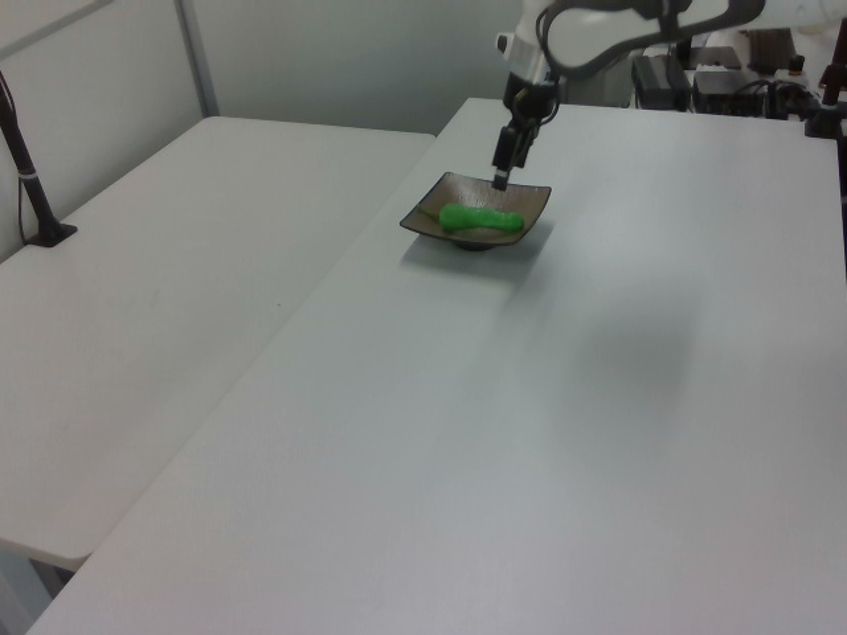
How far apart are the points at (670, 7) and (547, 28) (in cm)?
14.9
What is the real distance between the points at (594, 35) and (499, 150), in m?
0.247
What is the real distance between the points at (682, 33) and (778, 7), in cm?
10.1
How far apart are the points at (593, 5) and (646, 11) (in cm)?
6.4
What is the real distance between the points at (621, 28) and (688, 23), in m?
0.076
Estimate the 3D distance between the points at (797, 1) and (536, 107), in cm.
37.0
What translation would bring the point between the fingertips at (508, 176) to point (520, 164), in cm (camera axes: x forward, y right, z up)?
3.0, 2.2, 2.4
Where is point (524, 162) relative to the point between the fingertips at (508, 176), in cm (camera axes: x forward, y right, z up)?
2.4, 2.8, 2.7
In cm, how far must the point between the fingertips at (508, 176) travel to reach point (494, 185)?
5.4
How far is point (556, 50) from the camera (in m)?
0.981
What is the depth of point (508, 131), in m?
1.145
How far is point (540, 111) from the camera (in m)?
1.152
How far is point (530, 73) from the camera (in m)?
1.112
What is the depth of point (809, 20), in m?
0.893
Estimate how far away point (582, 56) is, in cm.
96.7
